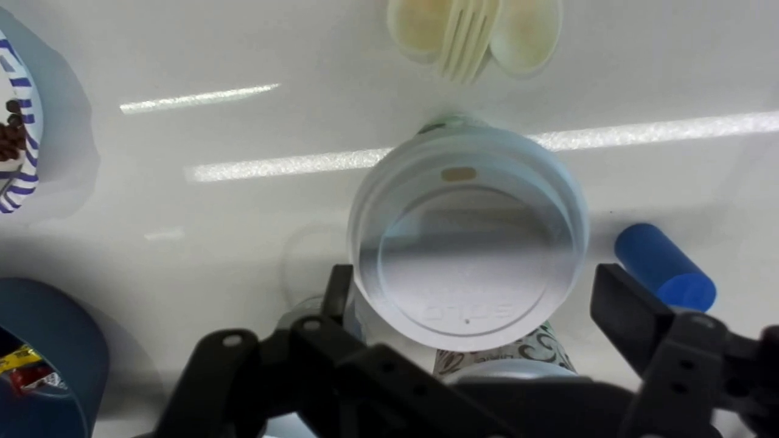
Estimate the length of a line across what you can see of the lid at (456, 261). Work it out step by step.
Physical size ~ 8.5 cm
Opposite edges: (427, 345), (504, 129)
Apparent size = sqrt((504 - 427)**2 + (345 - 129)**2) = 229 px
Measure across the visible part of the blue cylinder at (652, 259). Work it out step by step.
Physical size ~ 6.5 cm
Opposite edges: (623, 230), (706, 311)
Apparent size = sqrt((706 - 623)**2 + (311 - 230)**2) = 116 px
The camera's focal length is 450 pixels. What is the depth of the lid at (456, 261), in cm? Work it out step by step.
Distance from the camera = focal length * physical size / apparent size = 450 * 8.5 / 229 = 16.7 cm
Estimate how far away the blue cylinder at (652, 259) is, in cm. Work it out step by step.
Distance from the camera = focal length * physical size / apparent size = 450 * 6.5 / 116 = 25.2 cm
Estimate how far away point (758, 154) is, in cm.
25.4
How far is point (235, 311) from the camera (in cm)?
33.5
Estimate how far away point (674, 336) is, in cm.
10.5
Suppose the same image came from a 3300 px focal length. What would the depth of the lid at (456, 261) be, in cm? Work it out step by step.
Distance from the camera = focal length * physical size / apparent size = 3300 * 8.5 / 229 = 122.5 cm
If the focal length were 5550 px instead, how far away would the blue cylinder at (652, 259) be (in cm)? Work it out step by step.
Distance from the camera = focal length * physical size / apparent size = 5550 * 6.5 / 116 = 311.0 cm
